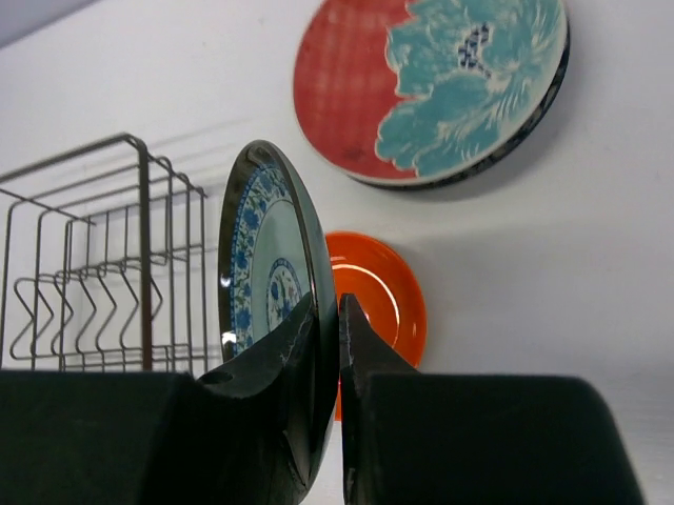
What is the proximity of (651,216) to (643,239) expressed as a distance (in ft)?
0.056

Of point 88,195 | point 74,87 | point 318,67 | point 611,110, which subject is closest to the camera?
point 611,110

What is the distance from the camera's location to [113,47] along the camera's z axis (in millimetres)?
555

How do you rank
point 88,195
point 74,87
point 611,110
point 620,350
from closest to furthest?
point 620,350, point 611,110, point 88,195, point 74,87

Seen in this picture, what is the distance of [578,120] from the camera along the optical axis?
0.312m

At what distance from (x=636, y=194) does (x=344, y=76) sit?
9.64 inches

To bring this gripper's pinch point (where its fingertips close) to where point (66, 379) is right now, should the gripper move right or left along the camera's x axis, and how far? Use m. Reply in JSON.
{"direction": "left", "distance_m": 0.017}

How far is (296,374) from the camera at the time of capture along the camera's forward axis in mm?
77

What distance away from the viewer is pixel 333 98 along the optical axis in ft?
1.173

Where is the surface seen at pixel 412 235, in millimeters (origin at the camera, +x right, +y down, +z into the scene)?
(55, -12, 345)

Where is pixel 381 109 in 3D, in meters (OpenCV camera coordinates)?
(0.029, -0.115, 0.340)

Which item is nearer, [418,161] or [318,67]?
[418,161]

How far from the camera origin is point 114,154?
513 millimetres

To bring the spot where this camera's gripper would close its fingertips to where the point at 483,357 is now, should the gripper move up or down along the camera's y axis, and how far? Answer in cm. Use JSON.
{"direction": "down", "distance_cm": 6.1}

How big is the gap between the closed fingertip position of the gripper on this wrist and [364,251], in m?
0.196

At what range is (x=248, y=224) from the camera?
0.709 feet

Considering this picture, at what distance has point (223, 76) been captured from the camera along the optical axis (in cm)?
46.5

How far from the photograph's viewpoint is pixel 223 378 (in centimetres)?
7.3

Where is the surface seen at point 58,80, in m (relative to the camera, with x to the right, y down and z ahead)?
(-0.416, -0.245, 0.591)

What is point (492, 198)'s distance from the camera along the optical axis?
1.070ft

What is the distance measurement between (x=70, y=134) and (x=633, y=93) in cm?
64.1

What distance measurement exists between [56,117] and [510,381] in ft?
2.344

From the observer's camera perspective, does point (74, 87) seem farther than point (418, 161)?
Yes

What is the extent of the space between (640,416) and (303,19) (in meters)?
0.457

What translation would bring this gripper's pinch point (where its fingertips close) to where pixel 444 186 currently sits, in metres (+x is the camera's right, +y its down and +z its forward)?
(0.080, -0.066, 0.163)

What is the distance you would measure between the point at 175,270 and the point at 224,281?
0.230m

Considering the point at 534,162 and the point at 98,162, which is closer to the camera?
the point at 534,162
